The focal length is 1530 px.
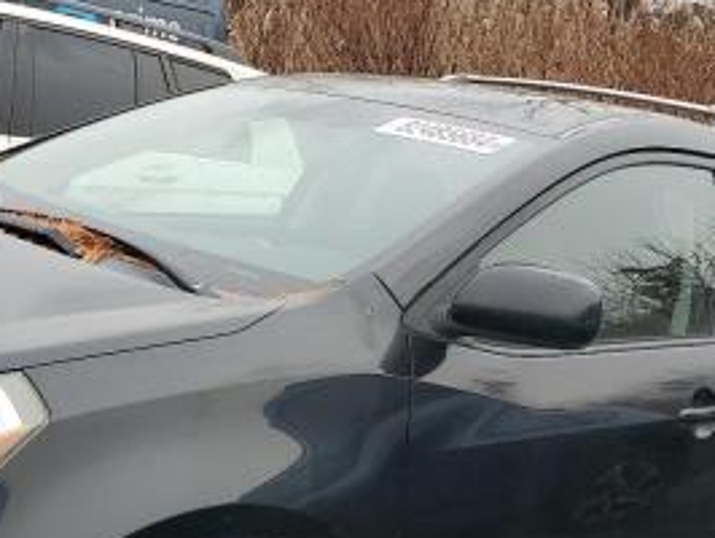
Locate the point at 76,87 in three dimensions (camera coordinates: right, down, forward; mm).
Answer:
(-1207, -781, 6584)

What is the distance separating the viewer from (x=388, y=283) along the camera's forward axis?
3.06m

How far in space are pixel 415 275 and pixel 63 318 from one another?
76cm

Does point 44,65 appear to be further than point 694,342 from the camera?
Yes

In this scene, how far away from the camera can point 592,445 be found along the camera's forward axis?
3293 mm

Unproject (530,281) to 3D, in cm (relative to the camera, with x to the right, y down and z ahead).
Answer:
(33, 3, 304)

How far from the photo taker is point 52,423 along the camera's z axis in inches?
96.5

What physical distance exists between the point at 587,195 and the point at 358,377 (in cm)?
87

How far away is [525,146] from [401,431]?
2.78ft

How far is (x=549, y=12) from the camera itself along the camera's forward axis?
11424 mm

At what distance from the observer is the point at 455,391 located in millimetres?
3054

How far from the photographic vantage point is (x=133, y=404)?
8.36 ft

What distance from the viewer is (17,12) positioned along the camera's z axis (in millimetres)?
6487

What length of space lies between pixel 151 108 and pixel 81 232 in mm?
1030

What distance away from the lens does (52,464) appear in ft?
7.99

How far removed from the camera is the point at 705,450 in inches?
141

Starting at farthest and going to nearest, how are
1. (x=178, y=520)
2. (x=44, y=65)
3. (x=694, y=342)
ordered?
(x=44, y=65)
(x=694, y=342)
(x=178, y=520)

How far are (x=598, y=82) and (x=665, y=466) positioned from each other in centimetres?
800

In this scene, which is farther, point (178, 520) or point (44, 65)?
point (44, 65)

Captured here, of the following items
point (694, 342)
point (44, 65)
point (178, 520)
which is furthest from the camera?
point (44, 65)

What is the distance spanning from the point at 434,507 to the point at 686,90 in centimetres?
868

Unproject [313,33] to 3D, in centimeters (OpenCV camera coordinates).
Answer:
(-34, -175, 1169)
